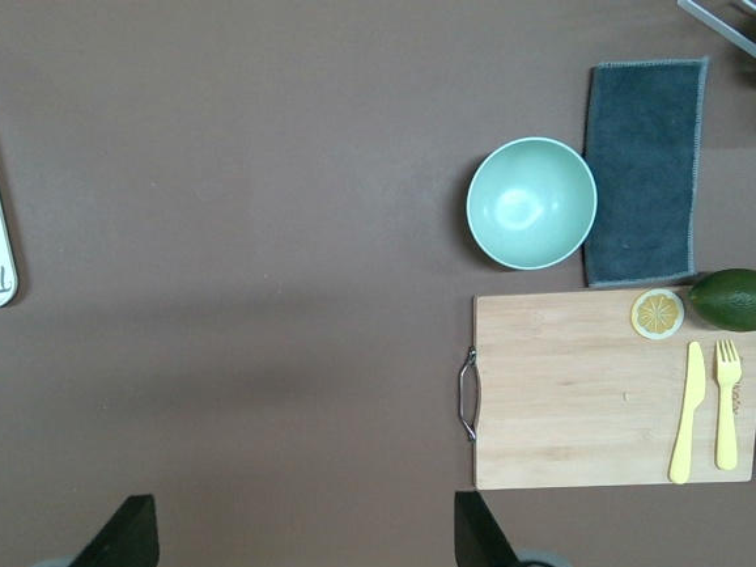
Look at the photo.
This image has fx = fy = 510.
<question>Which image direction, left or right, takes a centred tool toward the cutting board near (580, 393)?</question>
<answer>right</answer>
<question>Dragging the blue bowl near (530, 203) to the left in the image: toward the centre or away from the centre?</question>
<answer>toward the centre</answer>
<question>Does a rightward nudge carry the cutting board near (580, 393) toward the centre or away from the centre of the image?</question>
<answer>away from the centre</answer>
